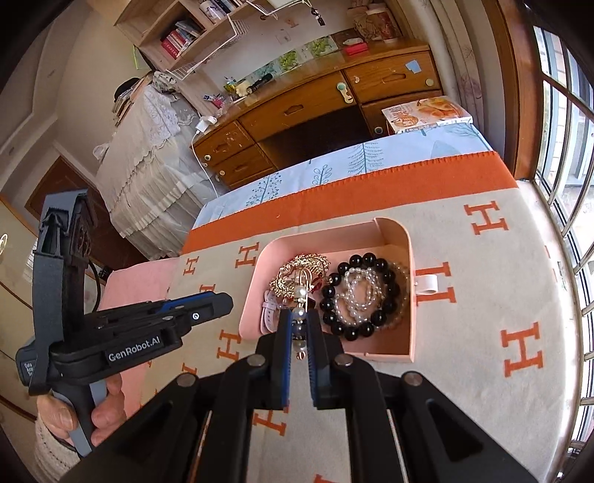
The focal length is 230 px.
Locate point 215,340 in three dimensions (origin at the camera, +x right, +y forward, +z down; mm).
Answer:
(-123, 309, 127)

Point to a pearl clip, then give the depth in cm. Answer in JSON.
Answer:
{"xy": [299, 316], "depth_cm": 12.8}

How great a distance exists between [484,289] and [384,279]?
10.8cm

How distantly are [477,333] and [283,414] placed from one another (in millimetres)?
213

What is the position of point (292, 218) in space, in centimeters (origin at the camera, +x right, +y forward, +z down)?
(-0.8, 35.7, -6.0)

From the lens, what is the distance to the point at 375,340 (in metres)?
0.199

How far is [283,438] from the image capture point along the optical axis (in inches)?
7.36

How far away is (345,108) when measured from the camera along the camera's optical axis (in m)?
0.767

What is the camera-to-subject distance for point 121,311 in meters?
0.149

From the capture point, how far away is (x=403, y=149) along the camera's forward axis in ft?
1.022

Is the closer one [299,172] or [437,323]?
[437,323]

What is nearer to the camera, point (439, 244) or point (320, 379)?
point (320, 379)

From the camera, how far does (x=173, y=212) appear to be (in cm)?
137.9

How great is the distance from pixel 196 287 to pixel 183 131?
112.1 cm

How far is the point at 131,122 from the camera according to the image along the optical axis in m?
0.974

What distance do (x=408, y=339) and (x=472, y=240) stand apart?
12.7cm

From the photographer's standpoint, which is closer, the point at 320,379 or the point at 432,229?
the point at 320,379

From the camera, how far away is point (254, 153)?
101.5 centimetres
